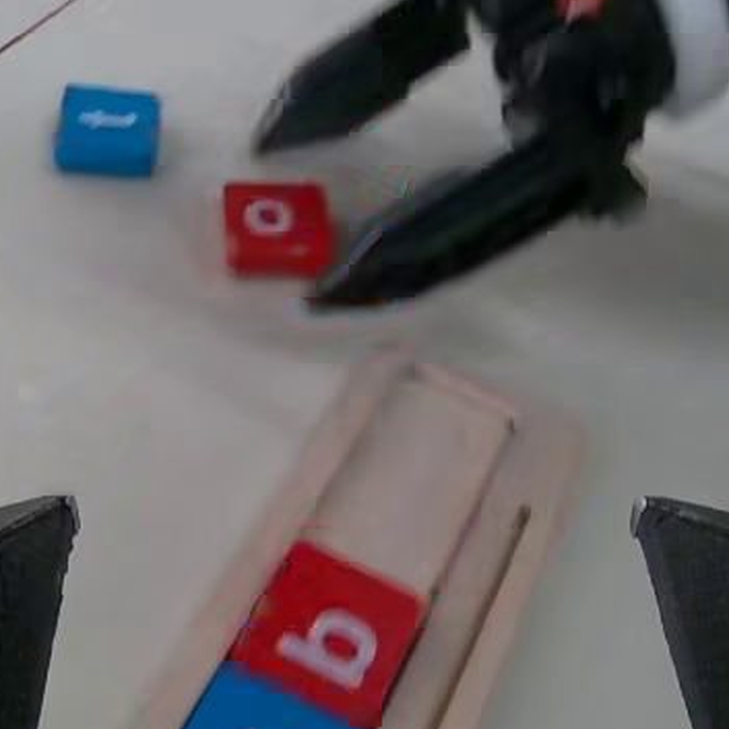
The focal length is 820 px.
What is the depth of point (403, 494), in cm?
18.8
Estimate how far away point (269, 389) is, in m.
0.199
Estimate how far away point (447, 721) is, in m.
0.160
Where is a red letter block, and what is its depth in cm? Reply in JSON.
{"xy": [331, 632], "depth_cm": 16.2}
